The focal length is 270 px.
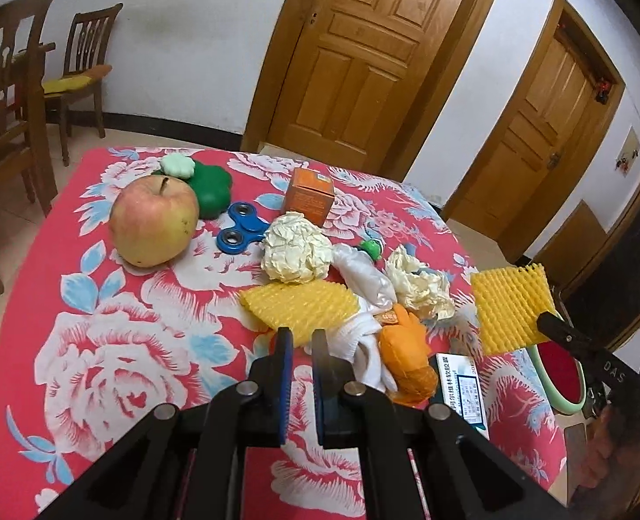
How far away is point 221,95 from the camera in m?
1.247

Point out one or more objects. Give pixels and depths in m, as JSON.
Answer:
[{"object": "apple", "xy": [152, 222], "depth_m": 0.154}, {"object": "white wrapper", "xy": [364, 273], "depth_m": 0.218}, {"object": "orange box", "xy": [309, 195], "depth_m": 0.255}, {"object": "orange bag", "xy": [408, 350], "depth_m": 0.151}, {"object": "blue fidget spinner", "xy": [240, 228], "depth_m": 0.244}, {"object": "printed packet", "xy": [463, 385], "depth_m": 0.186}]

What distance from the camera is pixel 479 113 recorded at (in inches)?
46.77

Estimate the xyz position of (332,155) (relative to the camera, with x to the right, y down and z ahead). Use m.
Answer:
(0.089, -0.695, 1.717)

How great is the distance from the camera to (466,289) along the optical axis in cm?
32.1

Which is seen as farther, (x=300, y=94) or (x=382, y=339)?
(x=300, y=94)

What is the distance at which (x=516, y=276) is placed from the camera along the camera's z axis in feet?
0.669

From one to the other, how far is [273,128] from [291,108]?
0.620 feet

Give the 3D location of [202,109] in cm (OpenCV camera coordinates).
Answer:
(-66.9, -88.6, 129.4)

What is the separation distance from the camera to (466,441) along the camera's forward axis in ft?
0.164

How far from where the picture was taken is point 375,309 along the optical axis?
0.701ft

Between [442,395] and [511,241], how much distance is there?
233.6cm

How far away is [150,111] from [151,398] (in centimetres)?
179.7

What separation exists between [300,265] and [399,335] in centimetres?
8.5

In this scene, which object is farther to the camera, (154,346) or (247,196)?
(247,196)

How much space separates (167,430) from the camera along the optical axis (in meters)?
0.051

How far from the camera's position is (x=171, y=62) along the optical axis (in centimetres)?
106.0

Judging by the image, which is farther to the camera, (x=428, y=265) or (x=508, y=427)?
(x=428, y=265)
